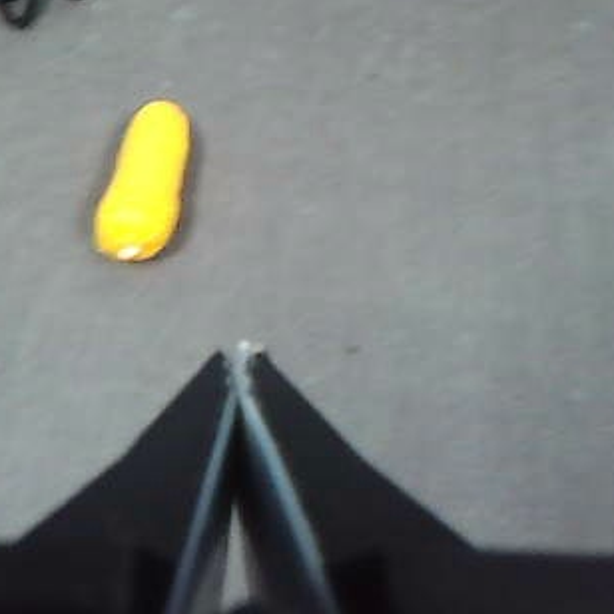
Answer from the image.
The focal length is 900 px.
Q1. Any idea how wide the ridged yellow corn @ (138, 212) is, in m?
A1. The real-world width of the ridged yellow corn @ (138, 212) is close to 0.044 meters.

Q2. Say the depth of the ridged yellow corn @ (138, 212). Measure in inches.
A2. The ridged yellow corn @ (138, 212) has a depth from the camera of 20.6 inches.

